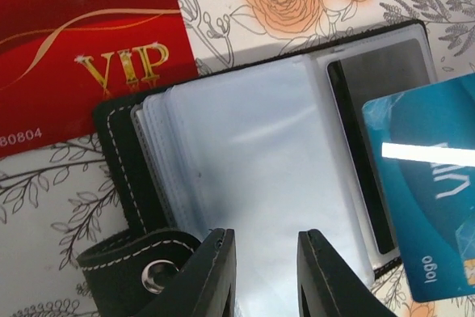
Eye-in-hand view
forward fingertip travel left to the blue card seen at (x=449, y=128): 3.9 cm
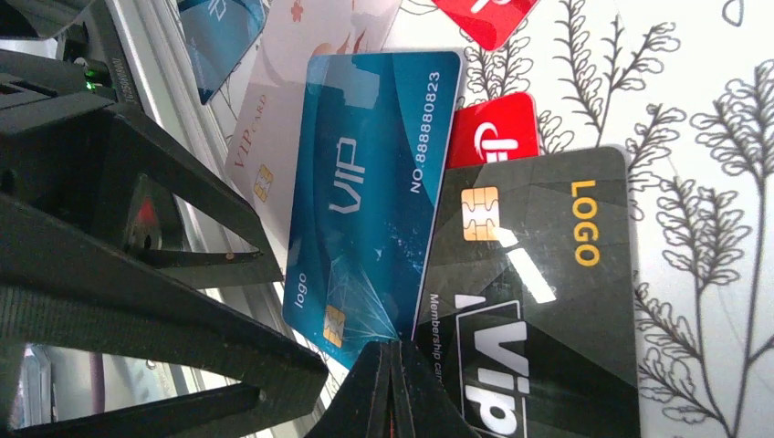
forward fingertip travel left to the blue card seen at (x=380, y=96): 3.1 cm
